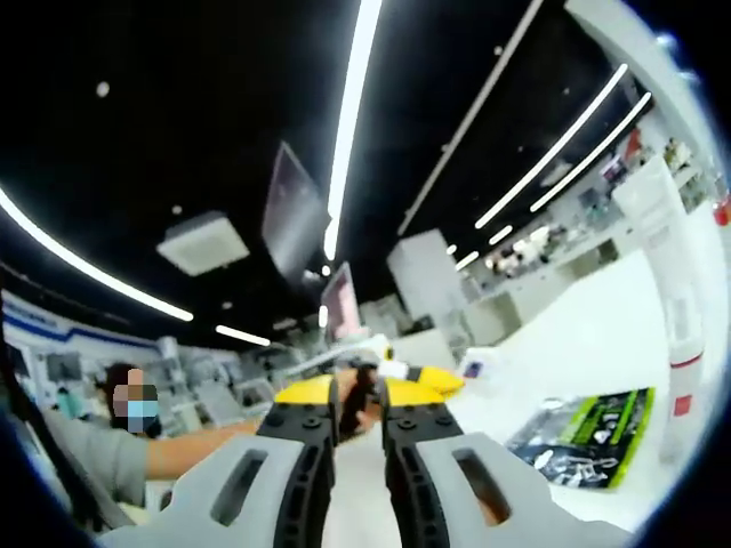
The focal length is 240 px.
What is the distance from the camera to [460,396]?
0.398 m

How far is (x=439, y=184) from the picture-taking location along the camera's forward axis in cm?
362.2

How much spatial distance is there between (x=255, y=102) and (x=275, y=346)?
5183mm

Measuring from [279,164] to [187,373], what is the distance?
4981 mm

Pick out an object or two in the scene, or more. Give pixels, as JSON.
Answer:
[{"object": "small white box", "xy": [480, 365]}, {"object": "red band", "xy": [688, 362]}, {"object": "flat black-and-lime-green printed packet", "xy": [588, 434]}, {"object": "white tabletop", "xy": [571, 331]}]

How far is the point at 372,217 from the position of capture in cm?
390.0

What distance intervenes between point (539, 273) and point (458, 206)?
2.589m

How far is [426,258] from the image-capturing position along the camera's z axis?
4485 mm

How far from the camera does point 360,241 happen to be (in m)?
4.469

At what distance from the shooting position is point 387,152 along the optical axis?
267.6 centimetres

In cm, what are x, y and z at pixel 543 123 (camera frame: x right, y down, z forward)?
(283.3, -235.0, 245.5)

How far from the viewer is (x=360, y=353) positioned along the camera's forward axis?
311 mm

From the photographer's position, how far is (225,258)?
2867 mm

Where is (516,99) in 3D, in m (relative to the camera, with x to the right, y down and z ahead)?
(1.961, -2.209, 2.011)

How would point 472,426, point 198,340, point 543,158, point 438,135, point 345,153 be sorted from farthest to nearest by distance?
point 198,340
point 543,158
point 438,135
point 345,153
point 472,426

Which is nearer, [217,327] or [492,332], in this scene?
[492,332]

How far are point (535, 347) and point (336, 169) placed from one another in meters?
2.355

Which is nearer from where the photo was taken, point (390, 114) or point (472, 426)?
point (472, 426)
